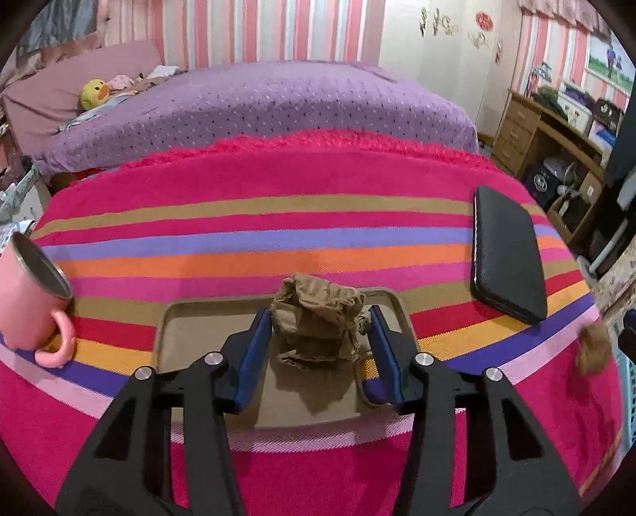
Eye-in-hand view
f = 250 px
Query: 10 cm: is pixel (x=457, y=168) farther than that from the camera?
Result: yes
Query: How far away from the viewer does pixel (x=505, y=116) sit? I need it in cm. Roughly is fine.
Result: about 141 cm
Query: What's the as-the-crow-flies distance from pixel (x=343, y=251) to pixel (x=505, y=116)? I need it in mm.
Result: about 2340 mm
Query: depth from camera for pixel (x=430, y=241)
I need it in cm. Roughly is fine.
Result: about 18 cm
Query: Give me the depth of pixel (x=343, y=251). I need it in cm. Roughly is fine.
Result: about 17 cm
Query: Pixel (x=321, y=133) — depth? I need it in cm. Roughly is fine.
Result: about 25 cm
